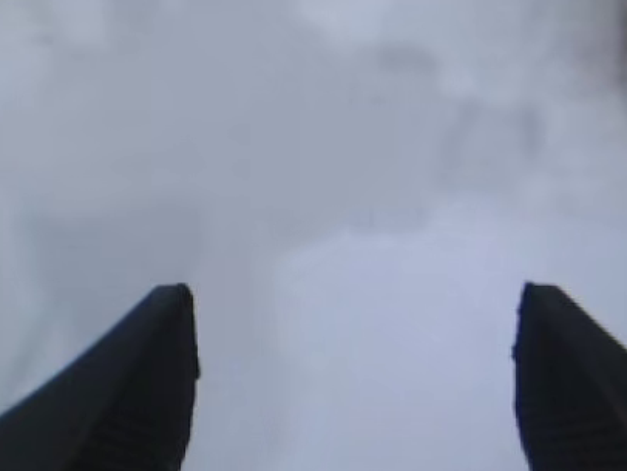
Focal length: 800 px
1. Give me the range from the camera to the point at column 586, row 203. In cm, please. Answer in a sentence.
That's 24.5 cm.
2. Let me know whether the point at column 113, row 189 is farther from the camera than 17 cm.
Yep
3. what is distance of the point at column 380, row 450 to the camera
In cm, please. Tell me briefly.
Close to 27.8 cm.
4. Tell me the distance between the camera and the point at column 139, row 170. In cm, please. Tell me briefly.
Roughly 23.8 cm.
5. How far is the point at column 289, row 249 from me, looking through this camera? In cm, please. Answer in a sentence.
It's about 24.9 cm away.
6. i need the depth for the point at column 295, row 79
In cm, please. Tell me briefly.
Approximately 22.8 cm.
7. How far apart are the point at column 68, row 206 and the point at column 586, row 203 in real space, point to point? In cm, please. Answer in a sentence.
It's about 15.7 cm.
